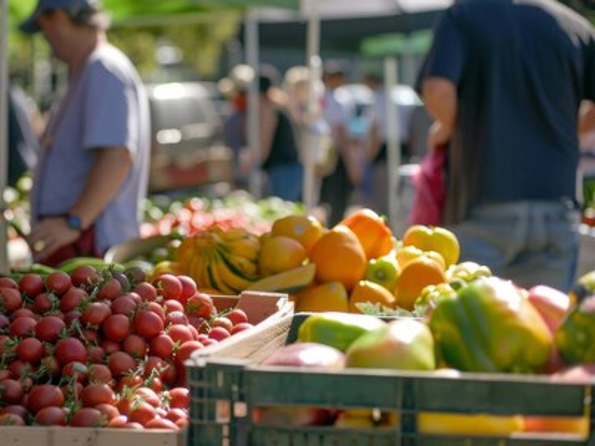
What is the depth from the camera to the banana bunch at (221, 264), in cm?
378.3
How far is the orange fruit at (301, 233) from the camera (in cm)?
378.1
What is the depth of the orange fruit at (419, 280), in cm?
335.0
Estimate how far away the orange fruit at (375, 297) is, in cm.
343.4
